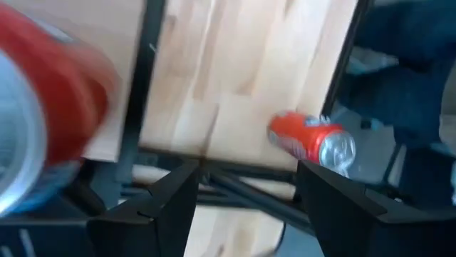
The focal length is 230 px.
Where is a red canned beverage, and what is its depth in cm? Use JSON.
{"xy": [315, 140], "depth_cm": 28.4}
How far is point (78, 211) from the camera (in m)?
0.169
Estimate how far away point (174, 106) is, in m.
0.329
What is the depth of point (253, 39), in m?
0.341
